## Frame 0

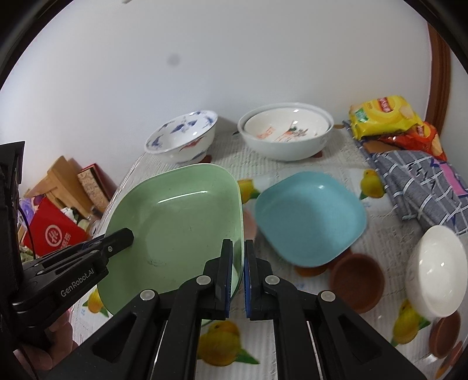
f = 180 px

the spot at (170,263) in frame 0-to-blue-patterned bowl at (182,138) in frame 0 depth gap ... 297mm
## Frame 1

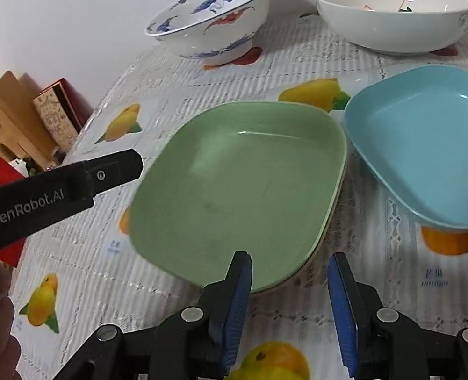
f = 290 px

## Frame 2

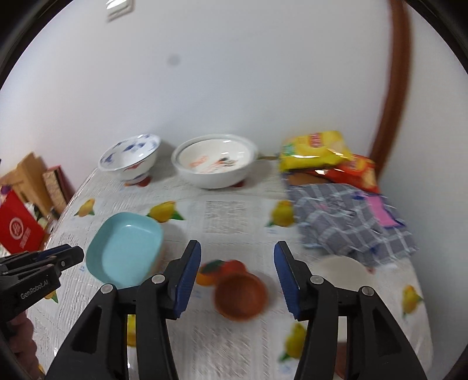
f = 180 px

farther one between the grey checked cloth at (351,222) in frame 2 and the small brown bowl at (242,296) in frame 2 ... the grey checked cloth
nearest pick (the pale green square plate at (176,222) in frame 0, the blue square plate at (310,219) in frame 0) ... the pale green square plate
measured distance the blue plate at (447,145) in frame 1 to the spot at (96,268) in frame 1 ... 303mm
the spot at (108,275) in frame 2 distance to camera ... 227mm
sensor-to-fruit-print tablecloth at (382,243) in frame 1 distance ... 155mm
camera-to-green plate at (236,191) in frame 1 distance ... 210mm
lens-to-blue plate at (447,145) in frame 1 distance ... 164mm
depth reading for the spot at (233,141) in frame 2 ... 462mm
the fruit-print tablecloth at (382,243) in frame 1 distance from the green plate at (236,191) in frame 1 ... 107mm
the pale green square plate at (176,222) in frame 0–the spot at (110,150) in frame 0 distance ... 589mm
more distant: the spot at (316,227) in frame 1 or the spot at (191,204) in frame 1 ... the spot at (191,204) in frame 1
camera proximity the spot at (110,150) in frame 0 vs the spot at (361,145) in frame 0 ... the spot at (361,145) in frame 0
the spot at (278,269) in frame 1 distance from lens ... 164mm
